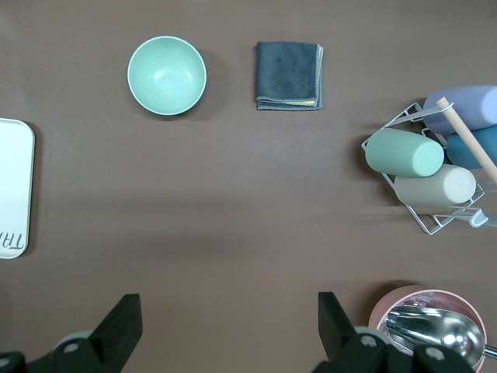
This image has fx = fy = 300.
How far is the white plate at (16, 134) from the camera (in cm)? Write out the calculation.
True size ≈ 25.9 cm
Opposite edges: (17, 120), (17, 256)
Apparent size = 256 − 120 = 136 px
Depth = focal length × true size ÷ apparent size = 300 × 25.9 ÷ 136 = 57.1 cm
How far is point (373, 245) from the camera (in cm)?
59.1
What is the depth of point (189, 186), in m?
0.578
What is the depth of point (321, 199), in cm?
58.4
